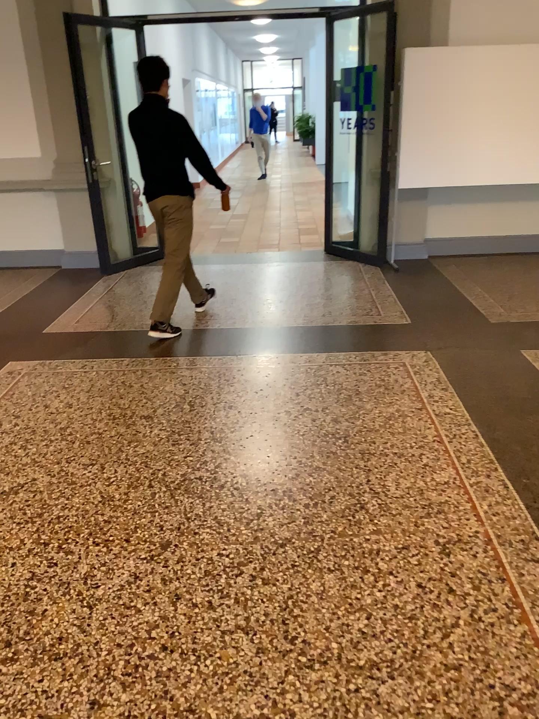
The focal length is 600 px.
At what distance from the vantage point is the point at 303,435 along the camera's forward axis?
2912 millimetres

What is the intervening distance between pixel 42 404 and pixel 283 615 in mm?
2031

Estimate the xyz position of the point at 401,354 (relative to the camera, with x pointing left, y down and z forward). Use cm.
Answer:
(-85, 1, 382)

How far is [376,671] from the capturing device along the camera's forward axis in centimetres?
168

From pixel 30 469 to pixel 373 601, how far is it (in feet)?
5.42

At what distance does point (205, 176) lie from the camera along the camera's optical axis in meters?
4.05

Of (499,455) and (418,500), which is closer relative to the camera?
(418,500)

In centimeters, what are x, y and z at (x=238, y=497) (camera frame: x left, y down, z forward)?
(12, 60, 247)

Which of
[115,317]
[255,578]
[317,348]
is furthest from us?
[115,317]

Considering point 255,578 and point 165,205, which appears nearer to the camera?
point 255,578

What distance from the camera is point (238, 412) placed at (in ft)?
10.3

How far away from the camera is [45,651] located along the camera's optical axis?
179 cm

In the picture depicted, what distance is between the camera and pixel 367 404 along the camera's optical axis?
125 inches

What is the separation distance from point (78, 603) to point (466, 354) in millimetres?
2757

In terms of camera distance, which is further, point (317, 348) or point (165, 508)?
point (317, 348)

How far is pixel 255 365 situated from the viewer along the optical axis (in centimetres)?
373

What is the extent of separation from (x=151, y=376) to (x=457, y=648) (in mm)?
2384

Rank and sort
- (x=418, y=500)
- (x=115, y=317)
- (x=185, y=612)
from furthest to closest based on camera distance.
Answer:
(x=115, y=317) → (x=418, y=500) → (x=185, y=612)

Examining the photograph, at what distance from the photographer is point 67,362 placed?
3896 millimetres

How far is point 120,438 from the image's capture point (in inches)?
116

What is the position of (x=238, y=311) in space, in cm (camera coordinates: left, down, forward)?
(23, -31, 468)

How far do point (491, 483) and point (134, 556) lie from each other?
1.46m

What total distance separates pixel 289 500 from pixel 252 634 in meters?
0.69
